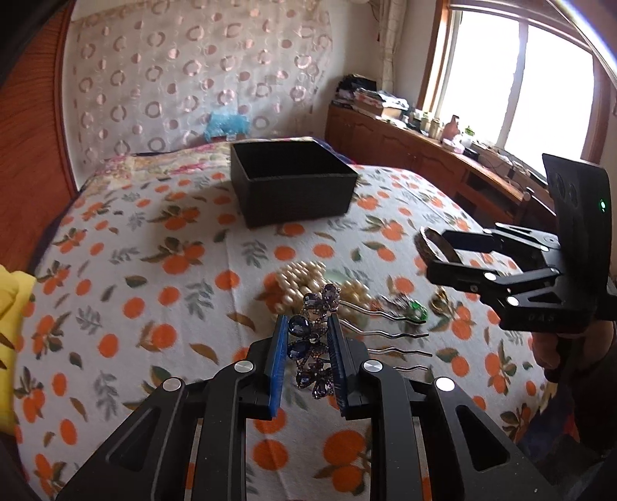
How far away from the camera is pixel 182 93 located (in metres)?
1.341

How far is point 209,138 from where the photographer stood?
1.611 meters

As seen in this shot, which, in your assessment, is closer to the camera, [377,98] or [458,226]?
[458,226]

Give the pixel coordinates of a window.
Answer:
(513,89)

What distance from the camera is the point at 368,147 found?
1.689 meters

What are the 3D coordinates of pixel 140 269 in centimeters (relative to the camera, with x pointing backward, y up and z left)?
(-18.2, -0.7, 15.7)

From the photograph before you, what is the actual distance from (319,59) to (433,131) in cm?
120.5

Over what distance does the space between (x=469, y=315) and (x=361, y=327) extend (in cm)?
12.6

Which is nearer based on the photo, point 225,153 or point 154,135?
point 225,153

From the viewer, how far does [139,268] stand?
7.19 inches

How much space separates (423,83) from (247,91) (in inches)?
58.48

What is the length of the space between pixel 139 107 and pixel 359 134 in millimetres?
1853

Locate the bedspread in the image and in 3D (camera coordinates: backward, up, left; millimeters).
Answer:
(116, 293), at (-158, -28, 170)

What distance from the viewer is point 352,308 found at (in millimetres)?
180

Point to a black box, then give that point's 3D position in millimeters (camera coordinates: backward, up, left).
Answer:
[295, 193], at (-236, 71, 13)

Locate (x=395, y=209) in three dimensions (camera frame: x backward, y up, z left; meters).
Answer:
(-0.326, 0.077, -0.128)

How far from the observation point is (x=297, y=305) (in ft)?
0.546

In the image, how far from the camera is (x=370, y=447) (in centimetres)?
11.2

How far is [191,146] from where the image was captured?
1688 mm

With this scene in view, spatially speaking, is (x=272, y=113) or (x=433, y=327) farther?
(x=272, y=113)
